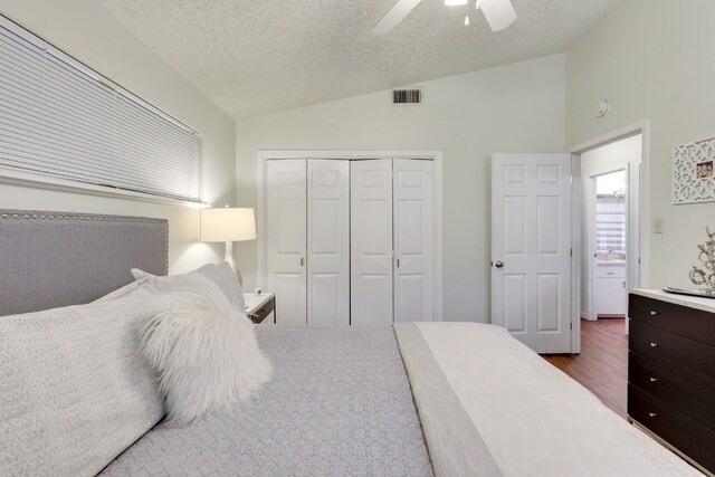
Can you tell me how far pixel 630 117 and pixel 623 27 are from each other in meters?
0.74

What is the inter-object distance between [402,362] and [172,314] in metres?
0.94

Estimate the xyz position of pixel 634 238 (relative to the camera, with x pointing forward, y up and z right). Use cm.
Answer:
(411, 0, 348)

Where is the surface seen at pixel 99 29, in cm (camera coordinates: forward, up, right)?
(159, 102, -126)

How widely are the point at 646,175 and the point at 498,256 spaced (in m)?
1.29

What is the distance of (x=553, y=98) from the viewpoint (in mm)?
3352

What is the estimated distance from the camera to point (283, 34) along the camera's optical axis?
7.12ft

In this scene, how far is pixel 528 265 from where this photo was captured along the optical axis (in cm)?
325

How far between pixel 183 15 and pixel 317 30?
83 cm

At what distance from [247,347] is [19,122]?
3.83 feet

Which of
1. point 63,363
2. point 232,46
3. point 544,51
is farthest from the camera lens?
point 544,51

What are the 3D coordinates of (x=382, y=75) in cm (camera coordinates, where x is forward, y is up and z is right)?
(304, 152, 23)

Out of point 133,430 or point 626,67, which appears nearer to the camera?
point 133,430

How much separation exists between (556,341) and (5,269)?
3.93 metres

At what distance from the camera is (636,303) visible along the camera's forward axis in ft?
6.49

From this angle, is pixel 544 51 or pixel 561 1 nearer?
pixel 561 1

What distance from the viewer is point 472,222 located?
340 centimetres

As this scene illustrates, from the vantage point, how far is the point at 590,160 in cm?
459

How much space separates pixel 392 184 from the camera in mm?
3408

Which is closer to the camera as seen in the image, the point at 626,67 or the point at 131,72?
the point at 131,72

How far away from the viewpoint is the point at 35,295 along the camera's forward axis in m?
1.14

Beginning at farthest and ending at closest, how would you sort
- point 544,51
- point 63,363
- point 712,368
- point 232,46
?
point 544,51
point 232,46
point 712,368
point 63,363

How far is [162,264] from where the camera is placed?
193 centimetres
